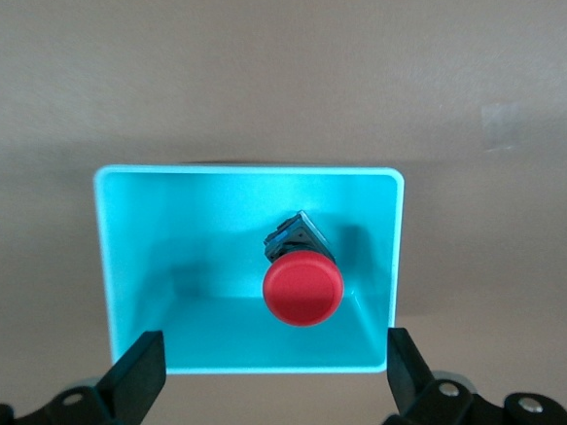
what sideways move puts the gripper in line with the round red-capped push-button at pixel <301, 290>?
Maybe 1.0 centimetres right.
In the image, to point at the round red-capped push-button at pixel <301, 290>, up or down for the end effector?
Up, in its own frame.
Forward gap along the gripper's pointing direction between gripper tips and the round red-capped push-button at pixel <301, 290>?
The round red-capped push-button at pixel <301, 290> is 1.4 centimetres ahead.
